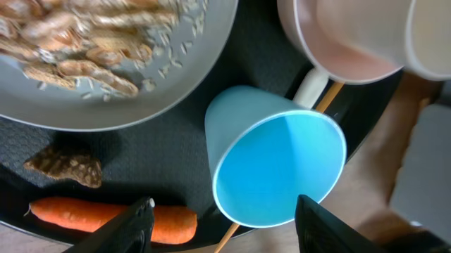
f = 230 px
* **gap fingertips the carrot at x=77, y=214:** 14.8 cm
